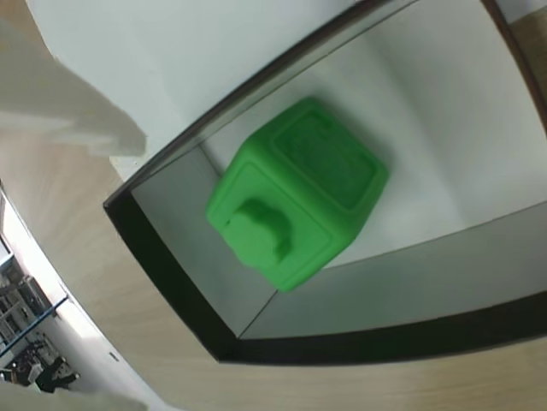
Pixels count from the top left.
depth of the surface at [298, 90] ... 220 mm
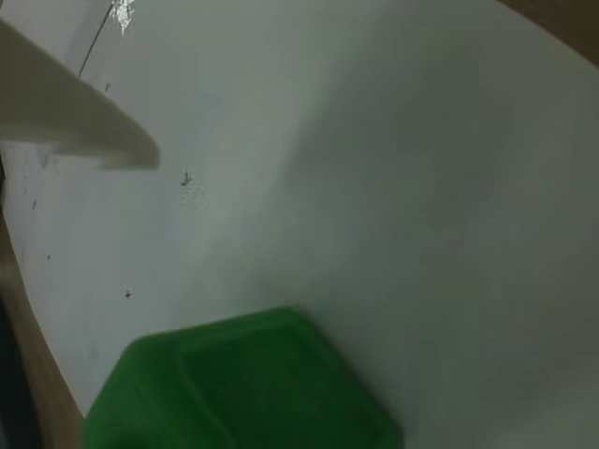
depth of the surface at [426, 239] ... 142 mm
